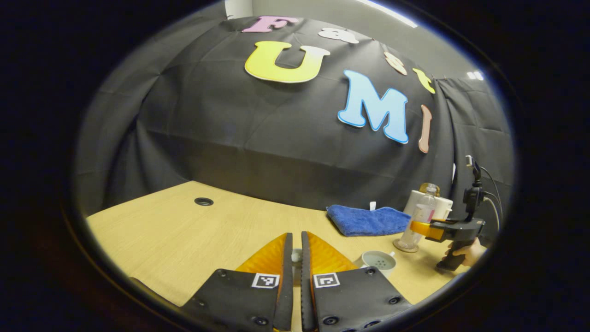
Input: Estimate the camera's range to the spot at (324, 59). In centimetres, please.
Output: 47.8 cm or so.
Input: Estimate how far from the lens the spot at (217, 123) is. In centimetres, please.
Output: 45.0 cm, roughly.
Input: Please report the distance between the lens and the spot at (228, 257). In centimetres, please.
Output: Roughly 18.3 cm from the viewpoint.
